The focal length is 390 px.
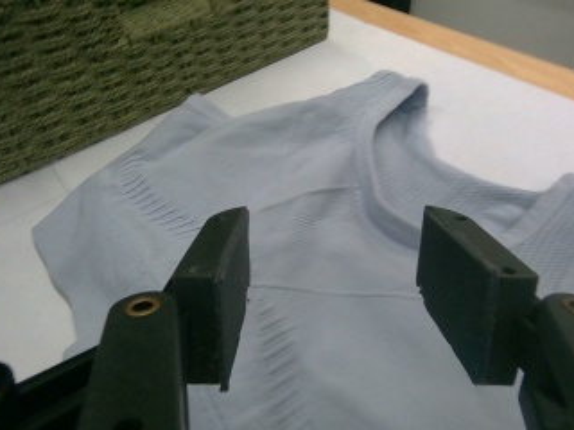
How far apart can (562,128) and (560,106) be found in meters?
0.034

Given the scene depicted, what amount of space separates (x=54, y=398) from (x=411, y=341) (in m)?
0.183

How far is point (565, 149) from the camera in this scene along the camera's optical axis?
30.2 cm

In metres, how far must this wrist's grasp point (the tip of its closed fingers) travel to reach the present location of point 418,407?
0.126

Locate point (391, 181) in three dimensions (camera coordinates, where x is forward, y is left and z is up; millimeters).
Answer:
(287, -78, 25)

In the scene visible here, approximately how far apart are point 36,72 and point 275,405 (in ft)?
0.921

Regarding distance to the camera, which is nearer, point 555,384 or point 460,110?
point 555,384

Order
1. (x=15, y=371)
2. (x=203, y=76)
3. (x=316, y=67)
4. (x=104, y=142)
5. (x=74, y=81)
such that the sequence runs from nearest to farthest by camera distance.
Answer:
(x=15, y=371), (x=74, y=81), (x=104, y=142), (x=203, y=76), (x=316, y=67)

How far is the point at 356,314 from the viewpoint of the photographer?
0.222 metres

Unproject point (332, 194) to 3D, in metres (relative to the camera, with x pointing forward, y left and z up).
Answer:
(0.275, -0.033, 0.015)

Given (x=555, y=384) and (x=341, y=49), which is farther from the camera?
(x=341, y=49)

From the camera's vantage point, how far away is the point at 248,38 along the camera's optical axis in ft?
1.263

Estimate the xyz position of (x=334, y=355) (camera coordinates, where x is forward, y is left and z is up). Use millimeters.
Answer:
(206, -25, -75)

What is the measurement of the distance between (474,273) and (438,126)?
0.290 m

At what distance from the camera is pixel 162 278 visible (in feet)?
0.764

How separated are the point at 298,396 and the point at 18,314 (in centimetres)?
17.3

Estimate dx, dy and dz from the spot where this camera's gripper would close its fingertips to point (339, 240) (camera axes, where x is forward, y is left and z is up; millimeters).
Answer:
(144, -23, -11)

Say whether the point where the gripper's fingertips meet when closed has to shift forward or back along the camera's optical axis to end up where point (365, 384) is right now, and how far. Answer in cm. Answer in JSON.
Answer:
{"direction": "forward", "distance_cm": 8.3}

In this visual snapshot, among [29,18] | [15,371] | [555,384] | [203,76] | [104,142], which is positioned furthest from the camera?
[203,76]

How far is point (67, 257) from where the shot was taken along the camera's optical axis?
0.829ft

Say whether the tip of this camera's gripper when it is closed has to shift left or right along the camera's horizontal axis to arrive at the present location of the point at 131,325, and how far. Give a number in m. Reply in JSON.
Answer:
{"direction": "left", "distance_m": 0.038}

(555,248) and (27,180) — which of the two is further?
(27,180)

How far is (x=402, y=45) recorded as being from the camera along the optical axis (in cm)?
43.4

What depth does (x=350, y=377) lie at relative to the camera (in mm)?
198

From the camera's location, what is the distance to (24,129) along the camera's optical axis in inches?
11.84

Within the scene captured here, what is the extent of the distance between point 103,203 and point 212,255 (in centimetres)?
22.8

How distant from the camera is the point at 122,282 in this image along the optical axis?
23.7cm
